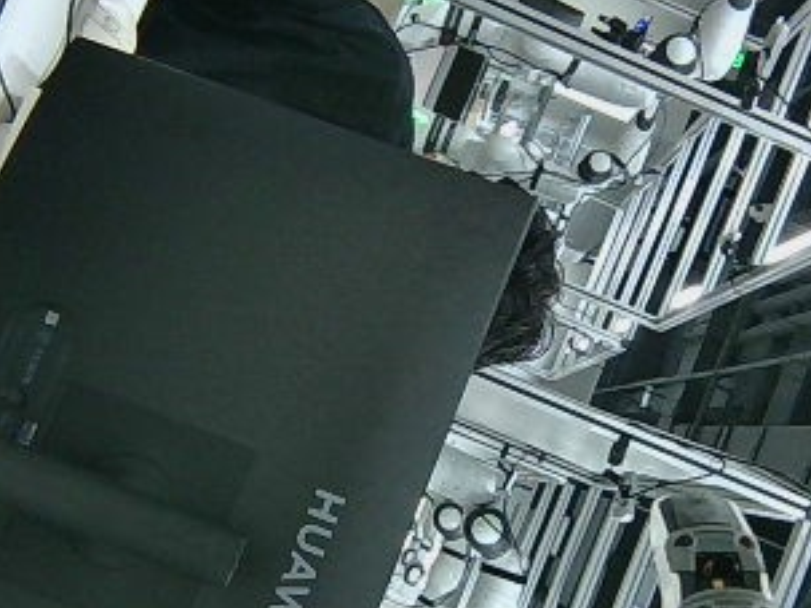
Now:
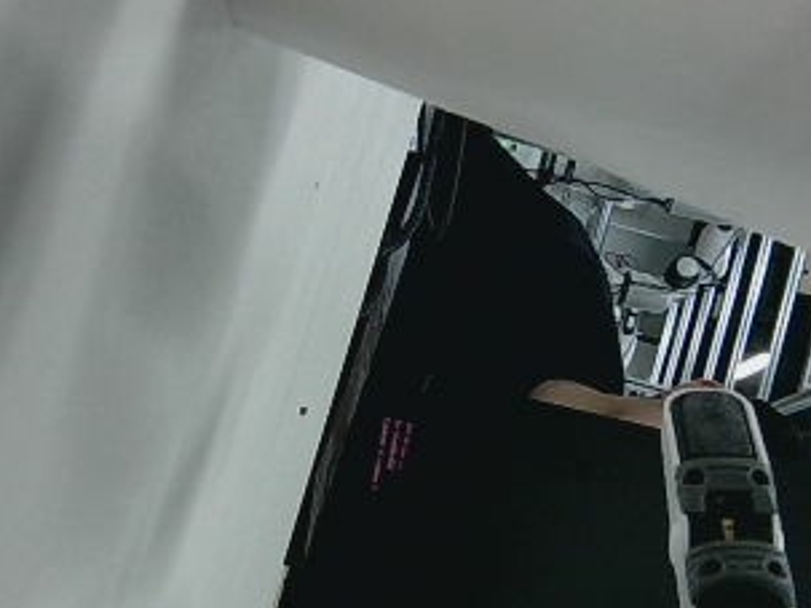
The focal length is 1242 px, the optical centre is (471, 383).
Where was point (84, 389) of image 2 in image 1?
out of view
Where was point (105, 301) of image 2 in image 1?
out of view
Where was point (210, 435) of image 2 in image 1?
out of view
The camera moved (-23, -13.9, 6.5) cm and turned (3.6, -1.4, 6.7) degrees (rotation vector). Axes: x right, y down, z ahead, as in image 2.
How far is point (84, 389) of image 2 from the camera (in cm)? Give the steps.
Match in image 1: out of view, so can't triangulate
Depth by eye: about 17.6 cm
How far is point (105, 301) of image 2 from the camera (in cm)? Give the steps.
Match in image 1: out of view, so can't triangulate
Depth by eye: about 17.5 cm
